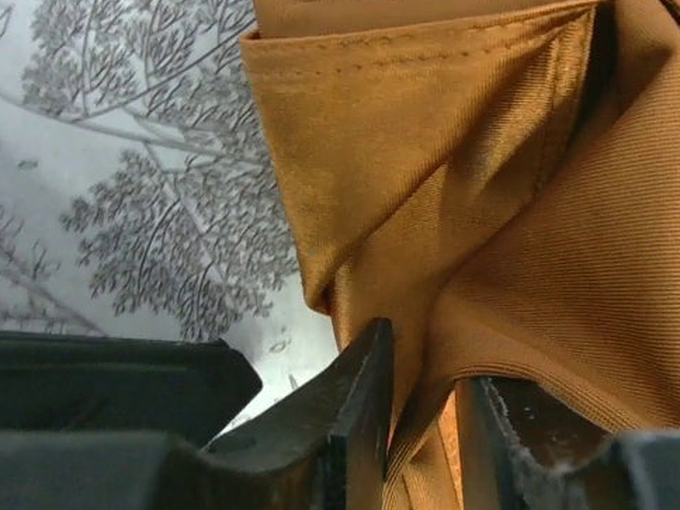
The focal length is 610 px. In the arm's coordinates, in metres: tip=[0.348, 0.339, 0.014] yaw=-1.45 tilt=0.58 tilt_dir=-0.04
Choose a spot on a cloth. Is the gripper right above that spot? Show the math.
Cloth: pixel (509, 159)
Spot straight below the gripper: (422, 331)
Error right in the image: about 0.018 m
Error up in the image: about 0.043 m
Image right, in the arm's axes = (cos(yaw), sin(yaw)) = (cos(-1.45), sin(-1.45)) = (0.121, -0.993)
Image up, in the arm's axes = (-sin(yaw), cos(yaw)) = (0.993, 0.121)
Move = error right * image right + error up * image up = 0.018 * (0.121, -0.993) + 0.043 * (0.993, 0.121) = (0.045, -0.013) m
Target = tip + move = (0.348, 0.339) + (0.045, -0.013) = (0.393, 0.326) m
Distance to move = sqrt(0.045^2 + (-0.013)^2) = 0.047 m
Lined up (within 0.02 m)? 0.047 >= 0.02, so no
